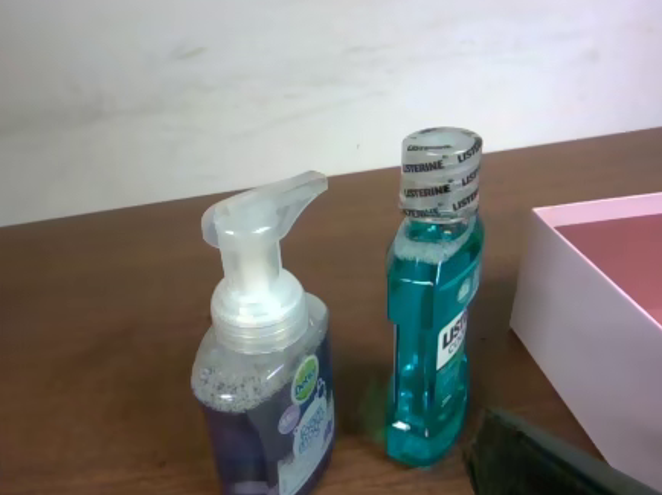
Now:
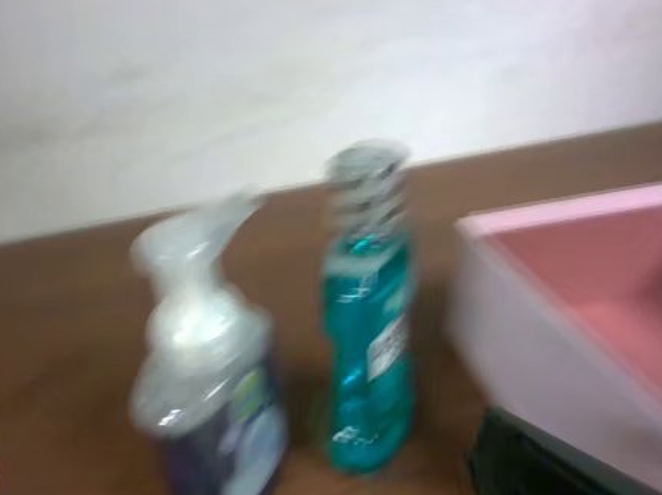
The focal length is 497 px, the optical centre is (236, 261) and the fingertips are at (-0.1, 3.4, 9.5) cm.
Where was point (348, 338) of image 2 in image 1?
[411, 327]
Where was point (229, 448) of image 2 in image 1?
[287, 429]
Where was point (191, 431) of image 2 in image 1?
[250, 409]
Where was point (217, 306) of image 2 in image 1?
[281, 286]
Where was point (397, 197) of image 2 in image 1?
[474, 181]
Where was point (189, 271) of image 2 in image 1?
[257, 249]
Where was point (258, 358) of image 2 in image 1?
[319, 342]
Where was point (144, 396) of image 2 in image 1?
[205, 371]
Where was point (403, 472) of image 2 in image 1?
[458, 468]
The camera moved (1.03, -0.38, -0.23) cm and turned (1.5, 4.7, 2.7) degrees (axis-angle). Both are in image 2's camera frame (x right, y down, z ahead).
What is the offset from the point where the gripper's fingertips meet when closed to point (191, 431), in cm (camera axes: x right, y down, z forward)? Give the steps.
In image 1: (250, 409)
Lens distortion: small
Without the rotation = (250, 409) rotated by (-1.5, -4.7, -2.7) degrees = (216, 423)
Shift in x = 216 − 191 = 25 px
Pixels from centre = 216 − 236 = -20 px
Depth = (focal length × move right − pixels from centre × move ahead) / shift = (497 × 1.03 − (-20) × (-0.23)) / 25 = (511.91 − 4.6) / 25 = 507.31 / 25 = 20.3 cm
Right of the camera = (x − centre x) × depth / focal length = (191 − 236) × 20.3 / 497 = -1.8 cm
Down from the camera = (y − centre y) × depth / focal length = (431 − 261) × 20.3 / 497 = 6.9 cm
Offset = (right, down, depth) − fingertips = (-1.8, 6.9, 20.3) − (-0.1, 3.4, 9.5) = (-1.7, 3.5, 10.8) cm
Would the fingertips close on that exact spot? no
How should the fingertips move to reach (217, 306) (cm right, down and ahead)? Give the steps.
In image 1: (281, 286)
Lens distortion: small
Without the rotation = (281, 286) rotated by (-1.5, -4.7, -2.7) degrees = (242, 298)
Shift in x = 242 − 217 = 25 px
Pixels from centre = 242 − 236 = 6 px
Depth = (focal length × move right − pixels from centre × move ahead) / shift = (497 × 1.03 − 6 × (-0.23)) / 25 = (511.91 − (-1.38)) / 25 = 513.29 / 25 = 20.5 cm
Right of the camera = (x − centre x) × depth / focal length = (217 − 236) × 20.5 / 497 = -0.8 cm
Down from the camera = (y − centre y) × depth / focal length = (306 − 261) × 20.5 / 497 = 1.9 cm
Offset = (right, down, depth) − fingertips = (-0.8, 1.9, 20.5) − (-0.1, 3.4, 9.5) = (-0.7, -1.5, 11.0) cm
Would the fingertips close on that exact spot? no
